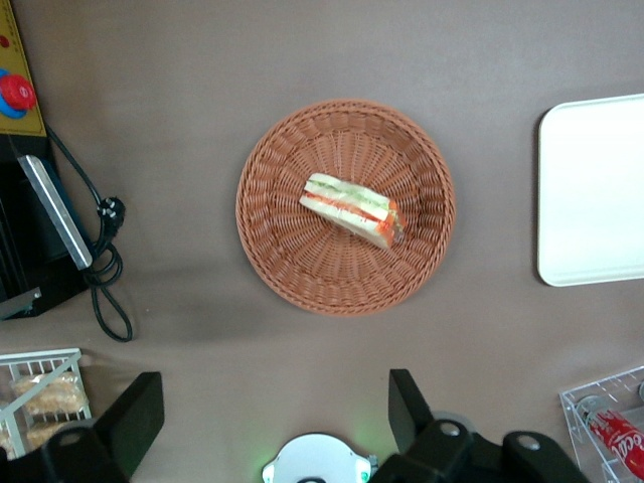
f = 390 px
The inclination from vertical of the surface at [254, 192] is 31 deg.
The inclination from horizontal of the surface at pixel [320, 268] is 5 deg.
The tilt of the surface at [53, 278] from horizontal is 89 deg.
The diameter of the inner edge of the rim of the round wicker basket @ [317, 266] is 0.274 metres.
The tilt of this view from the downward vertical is 13 deg.
